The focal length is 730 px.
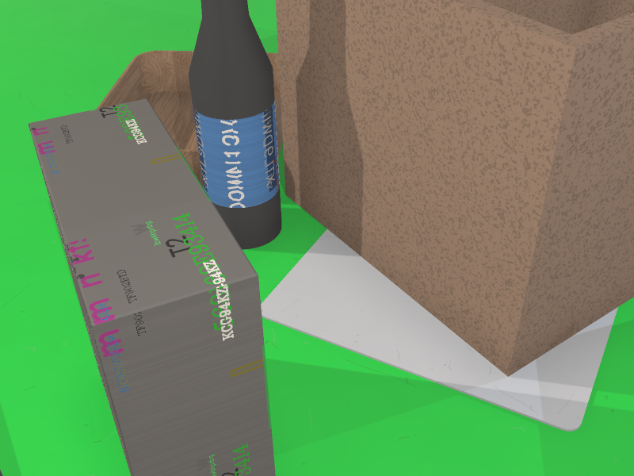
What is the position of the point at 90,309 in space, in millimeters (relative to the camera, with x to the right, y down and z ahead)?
(-78, 25, 253)

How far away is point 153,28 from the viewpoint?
96.0 cm

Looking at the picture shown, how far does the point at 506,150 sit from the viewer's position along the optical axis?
395 mm

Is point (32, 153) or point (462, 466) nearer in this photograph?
point (462, 466)

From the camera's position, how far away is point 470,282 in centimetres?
46.4

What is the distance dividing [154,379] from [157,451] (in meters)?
0.04

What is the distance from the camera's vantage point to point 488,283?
44.9 centimetres

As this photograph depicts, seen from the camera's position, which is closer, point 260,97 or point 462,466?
point 462,466

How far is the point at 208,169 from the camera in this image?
0.55 metres

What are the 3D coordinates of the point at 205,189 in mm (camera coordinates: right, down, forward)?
(-86, -38, 564)

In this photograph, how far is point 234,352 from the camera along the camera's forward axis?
284 millimetres

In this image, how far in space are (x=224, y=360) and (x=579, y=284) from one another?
0.883 ft

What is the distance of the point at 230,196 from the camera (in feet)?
1.80

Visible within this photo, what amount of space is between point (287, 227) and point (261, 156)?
0.08 m

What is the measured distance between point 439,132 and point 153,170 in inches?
7.31

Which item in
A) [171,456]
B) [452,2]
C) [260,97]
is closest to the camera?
[171,456]

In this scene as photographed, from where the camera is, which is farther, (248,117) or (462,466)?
(248,117)

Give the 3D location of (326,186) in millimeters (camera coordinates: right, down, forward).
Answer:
(7, -40, 574)

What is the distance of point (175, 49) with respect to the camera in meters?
0.90

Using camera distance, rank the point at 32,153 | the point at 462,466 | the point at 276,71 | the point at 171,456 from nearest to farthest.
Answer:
the point at 171,456
the point at 462,466
the point at 32,153
the point at 276,71

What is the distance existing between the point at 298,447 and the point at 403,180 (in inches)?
7.20

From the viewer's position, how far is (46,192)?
0.65 m

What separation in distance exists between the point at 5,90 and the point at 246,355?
25.75 inches
